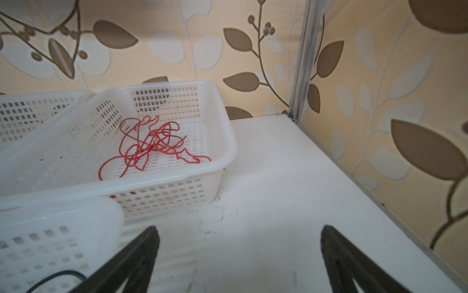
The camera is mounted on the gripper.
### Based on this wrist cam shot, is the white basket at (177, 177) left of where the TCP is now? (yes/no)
yes

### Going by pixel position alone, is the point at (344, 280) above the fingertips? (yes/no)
No.

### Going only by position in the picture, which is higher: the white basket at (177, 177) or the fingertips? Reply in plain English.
The white basket at (177, 177) is higher in the picture.

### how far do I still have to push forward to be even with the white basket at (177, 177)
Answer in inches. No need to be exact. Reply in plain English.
3 inches more.

